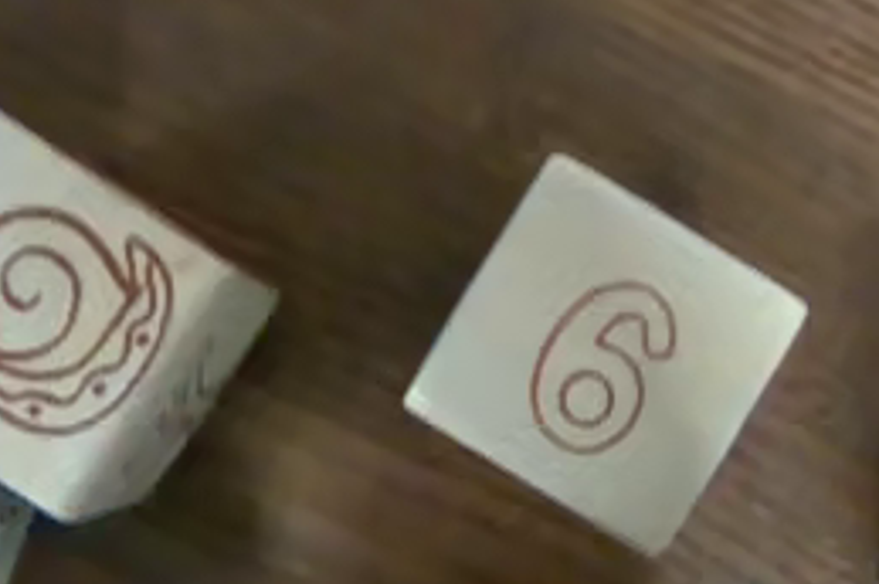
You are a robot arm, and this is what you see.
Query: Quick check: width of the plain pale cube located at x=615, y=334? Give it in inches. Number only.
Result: 1.2
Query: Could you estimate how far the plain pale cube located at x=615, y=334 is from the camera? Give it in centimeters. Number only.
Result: 10.9
